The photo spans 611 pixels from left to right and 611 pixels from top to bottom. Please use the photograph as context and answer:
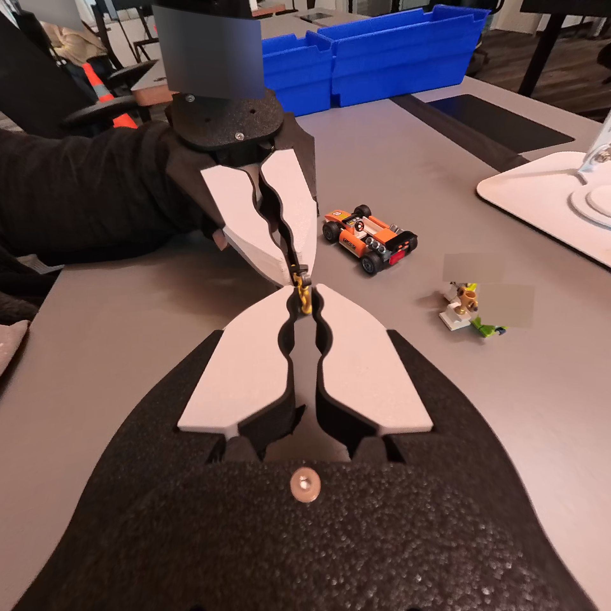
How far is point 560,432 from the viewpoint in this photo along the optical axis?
0.151 meters

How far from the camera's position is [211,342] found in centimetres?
9.0

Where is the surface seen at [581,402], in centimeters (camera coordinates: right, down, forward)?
(17.2, 6.0, 16.0)

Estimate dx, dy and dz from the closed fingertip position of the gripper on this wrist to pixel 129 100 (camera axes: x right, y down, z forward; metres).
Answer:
(-0.451, -0.518, 0.514)

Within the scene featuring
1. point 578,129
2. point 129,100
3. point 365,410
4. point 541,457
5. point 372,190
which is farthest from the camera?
point 129,100

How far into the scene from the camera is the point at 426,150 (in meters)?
0.386

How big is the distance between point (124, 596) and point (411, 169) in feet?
1.413

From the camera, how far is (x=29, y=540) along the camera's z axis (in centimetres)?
14.9

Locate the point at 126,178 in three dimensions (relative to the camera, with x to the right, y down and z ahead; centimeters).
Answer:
(-17.5, -12.3, 25.0)

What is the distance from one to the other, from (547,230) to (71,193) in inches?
18.44

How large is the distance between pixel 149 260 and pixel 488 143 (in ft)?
1.614

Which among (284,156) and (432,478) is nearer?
(432,478)

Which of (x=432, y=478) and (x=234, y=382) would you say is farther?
(x=234, y=382)

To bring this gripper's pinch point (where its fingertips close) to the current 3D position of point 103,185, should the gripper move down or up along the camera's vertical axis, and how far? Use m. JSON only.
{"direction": "up", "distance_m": 0.110}

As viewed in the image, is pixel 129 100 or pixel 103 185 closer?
pixel 103 185

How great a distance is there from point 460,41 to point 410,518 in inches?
29.44

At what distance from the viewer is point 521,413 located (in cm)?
16.0

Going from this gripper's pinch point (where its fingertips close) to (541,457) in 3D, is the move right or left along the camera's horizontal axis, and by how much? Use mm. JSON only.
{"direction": "right", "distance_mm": 134}

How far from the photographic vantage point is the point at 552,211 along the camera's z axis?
0.263m

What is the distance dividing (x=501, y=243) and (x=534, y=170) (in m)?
0.151

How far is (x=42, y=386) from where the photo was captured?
0.699 ft

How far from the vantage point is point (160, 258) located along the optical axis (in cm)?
30.2

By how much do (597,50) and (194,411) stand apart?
5070 millimetres

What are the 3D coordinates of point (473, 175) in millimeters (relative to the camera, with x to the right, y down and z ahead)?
(215, -166, 328)

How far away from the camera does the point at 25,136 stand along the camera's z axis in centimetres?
26.2

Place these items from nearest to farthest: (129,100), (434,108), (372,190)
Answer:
1. (372,190)
2. (434,108)
3. (129,100)

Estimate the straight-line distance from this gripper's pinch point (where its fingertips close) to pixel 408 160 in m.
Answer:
0.339
